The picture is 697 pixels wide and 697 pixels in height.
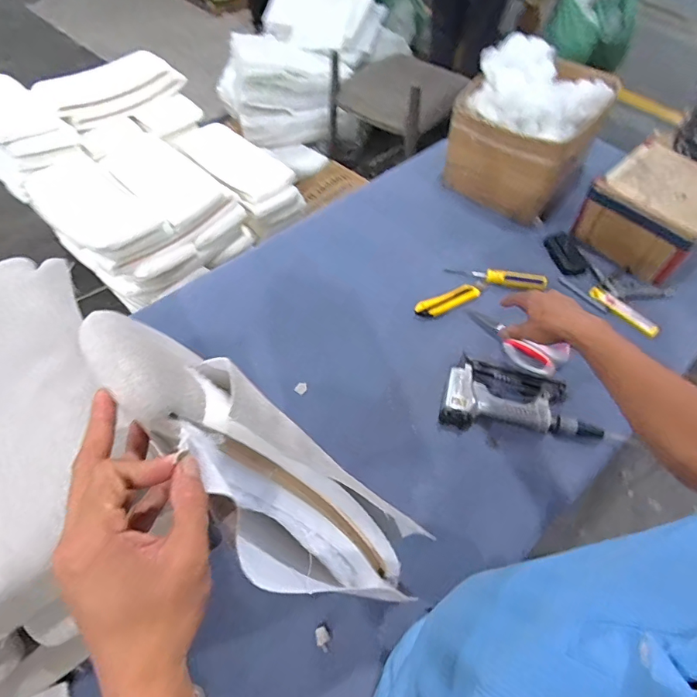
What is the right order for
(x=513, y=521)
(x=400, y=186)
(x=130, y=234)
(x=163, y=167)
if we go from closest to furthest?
(x=513, y=521), (x=400, y=186), (x=130, y=234), (x=163, y=167)

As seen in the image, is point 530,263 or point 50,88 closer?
point 530,263

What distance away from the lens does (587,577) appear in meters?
0.321

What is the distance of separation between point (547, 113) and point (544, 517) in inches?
30.20

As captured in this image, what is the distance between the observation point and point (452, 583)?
0.629m

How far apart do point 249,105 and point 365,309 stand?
68.38 inches

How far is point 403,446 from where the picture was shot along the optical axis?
728 millimetres

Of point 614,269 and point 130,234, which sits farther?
point 130,234

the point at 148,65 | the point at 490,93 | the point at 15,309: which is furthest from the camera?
the point at 148,65

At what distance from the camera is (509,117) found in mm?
919

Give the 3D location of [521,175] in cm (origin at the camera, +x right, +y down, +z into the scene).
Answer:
(36.3, -36.3, 95.8)

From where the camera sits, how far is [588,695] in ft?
0.715

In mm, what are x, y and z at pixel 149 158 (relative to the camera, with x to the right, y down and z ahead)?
(-684, -652, 1566)

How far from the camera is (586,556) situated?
0.361 meters

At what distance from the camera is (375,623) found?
0.594 m

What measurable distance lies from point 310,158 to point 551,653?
2368 mm

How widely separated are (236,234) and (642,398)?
1332 millimetres

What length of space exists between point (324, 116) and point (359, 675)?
7.411 feet

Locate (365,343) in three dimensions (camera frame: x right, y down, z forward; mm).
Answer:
(32, -9, 851)

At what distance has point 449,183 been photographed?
1.071m

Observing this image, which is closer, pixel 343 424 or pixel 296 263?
pixel 343 424

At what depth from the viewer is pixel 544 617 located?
30.8cm

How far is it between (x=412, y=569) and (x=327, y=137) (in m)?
2.134
